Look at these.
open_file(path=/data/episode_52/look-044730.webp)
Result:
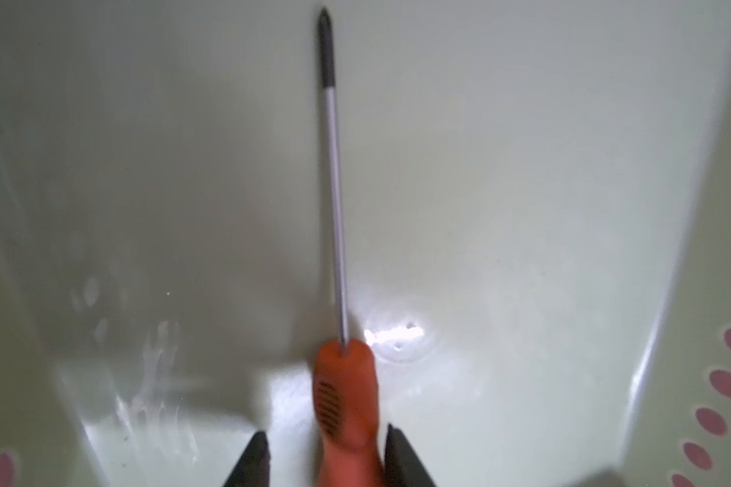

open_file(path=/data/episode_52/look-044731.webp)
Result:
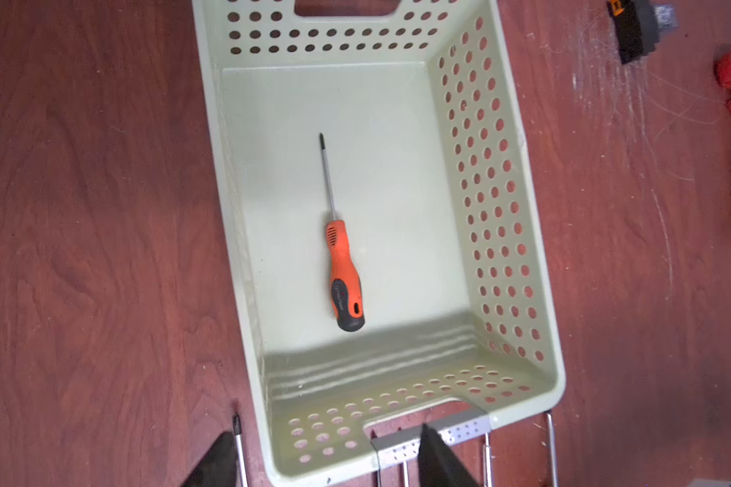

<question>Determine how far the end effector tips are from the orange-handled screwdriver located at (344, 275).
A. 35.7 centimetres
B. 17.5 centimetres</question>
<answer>B</answer>
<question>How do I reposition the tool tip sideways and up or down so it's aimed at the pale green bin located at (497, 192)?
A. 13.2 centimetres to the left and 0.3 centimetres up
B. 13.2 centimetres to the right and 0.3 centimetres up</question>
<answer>B</answer>
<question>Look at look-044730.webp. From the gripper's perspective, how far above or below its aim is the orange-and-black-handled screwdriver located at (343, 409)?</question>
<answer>1.5 centimetres up</answer>
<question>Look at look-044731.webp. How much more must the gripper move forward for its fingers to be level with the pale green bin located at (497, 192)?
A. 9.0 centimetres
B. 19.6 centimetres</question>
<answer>B</answer>
